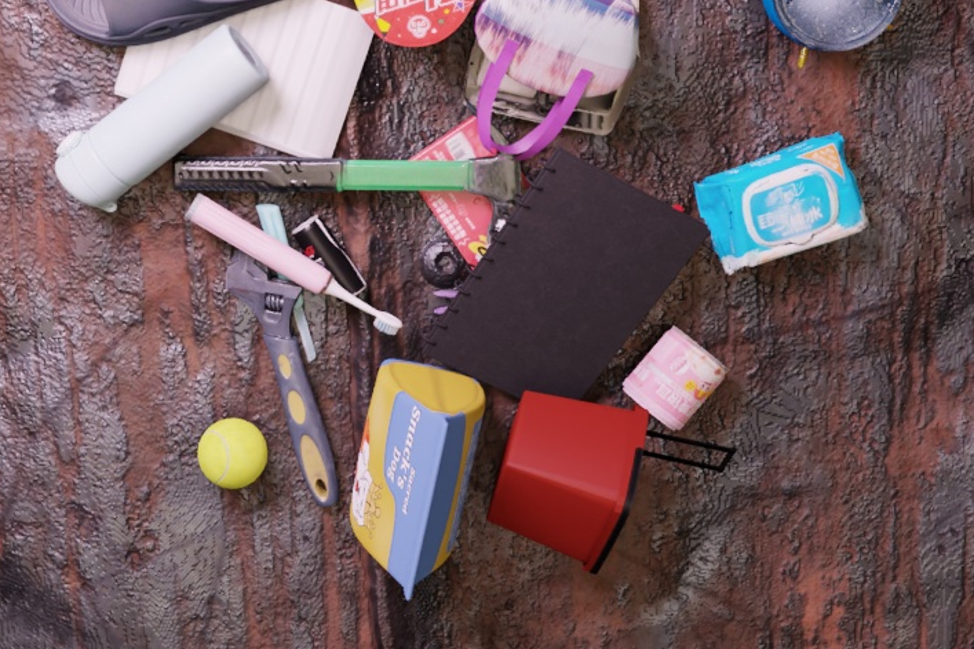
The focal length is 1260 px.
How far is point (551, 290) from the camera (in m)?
1.133
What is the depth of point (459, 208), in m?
1.163
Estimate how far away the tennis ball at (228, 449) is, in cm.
119.3
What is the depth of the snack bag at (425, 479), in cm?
112.1
